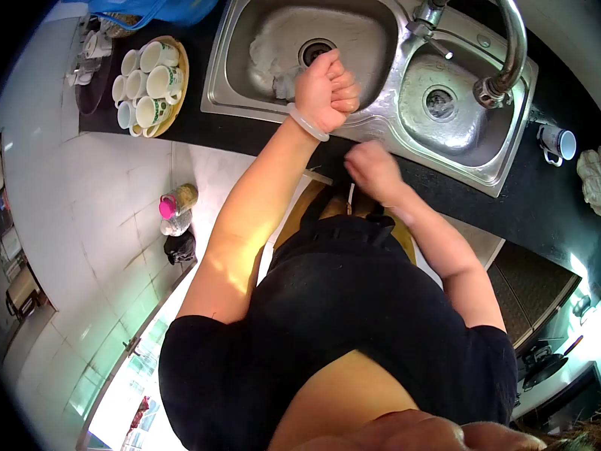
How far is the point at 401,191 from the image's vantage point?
37.2cm

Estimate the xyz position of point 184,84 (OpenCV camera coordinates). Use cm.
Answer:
(-30.0, -34.5, 44.2)

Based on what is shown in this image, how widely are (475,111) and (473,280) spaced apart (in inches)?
19.38

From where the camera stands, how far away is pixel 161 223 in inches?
60.66

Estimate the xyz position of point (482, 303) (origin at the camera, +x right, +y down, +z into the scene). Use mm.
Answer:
(227, 100, 211)

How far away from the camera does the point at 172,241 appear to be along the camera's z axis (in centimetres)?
163.6

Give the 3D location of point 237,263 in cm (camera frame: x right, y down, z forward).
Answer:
(-7.6, 4.4, 26.5)

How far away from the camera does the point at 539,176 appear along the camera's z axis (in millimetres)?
324

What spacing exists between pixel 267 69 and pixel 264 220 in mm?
466

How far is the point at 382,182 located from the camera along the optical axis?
0.368 m

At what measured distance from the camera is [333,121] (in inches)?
10.88

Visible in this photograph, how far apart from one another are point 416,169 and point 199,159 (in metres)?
1.459

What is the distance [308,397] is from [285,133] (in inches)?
10.93

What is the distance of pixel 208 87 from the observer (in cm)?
46.0

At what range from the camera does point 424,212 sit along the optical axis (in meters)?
0.357

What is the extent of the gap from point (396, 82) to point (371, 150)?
0.172 m

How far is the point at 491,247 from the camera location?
1.028 meters

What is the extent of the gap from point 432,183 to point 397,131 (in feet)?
0.448
